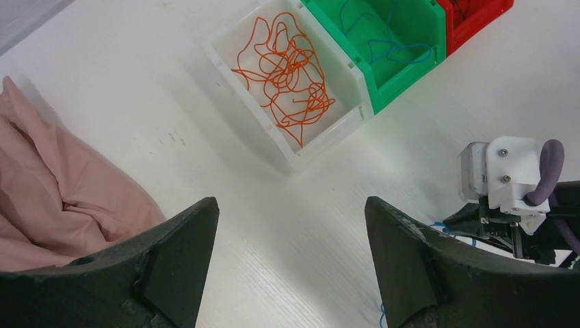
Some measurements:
Fingertips: closer than 7.8 inches to the green box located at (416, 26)? -> Nope.
Along the gripper's forward direction, how far do the fingertips have left to the pink cloth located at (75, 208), in inches? Roughly is fine. -> 4 inches.
Compared with the jaws, is the pink cloth on the left or the right? -> Left.
